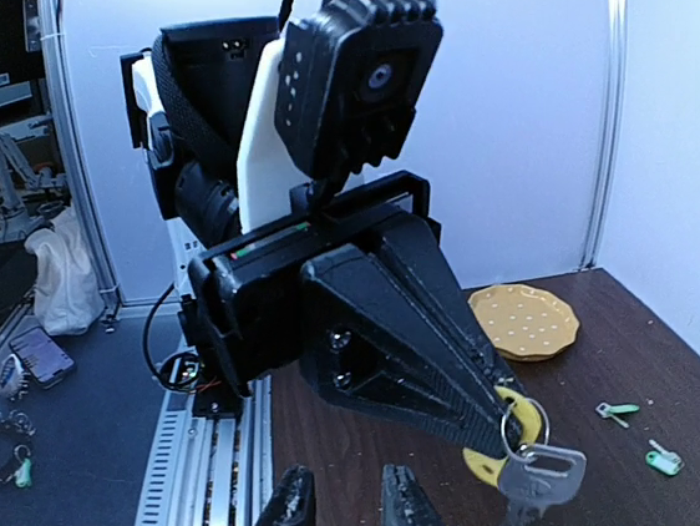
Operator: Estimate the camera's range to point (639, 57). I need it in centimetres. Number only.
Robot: 60.7
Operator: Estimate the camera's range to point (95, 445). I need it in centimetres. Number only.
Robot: 46.0
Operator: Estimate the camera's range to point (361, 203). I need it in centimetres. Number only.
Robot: 16.0
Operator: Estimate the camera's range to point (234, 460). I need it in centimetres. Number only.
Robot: 46.2
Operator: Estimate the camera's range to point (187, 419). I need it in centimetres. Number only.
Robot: 51.5
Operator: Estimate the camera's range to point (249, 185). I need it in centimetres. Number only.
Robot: 13.7
